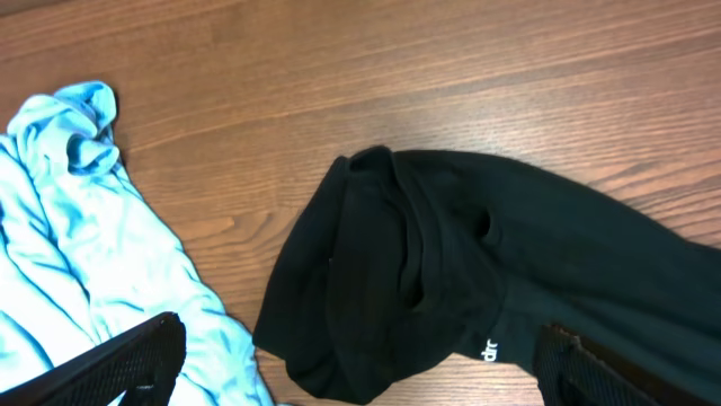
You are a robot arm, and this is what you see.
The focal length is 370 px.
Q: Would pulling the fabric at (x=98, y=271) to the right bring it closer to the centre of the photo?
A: Yes
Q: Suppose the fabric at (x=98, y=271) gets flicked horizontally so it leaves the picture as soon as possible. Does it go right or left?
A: Left
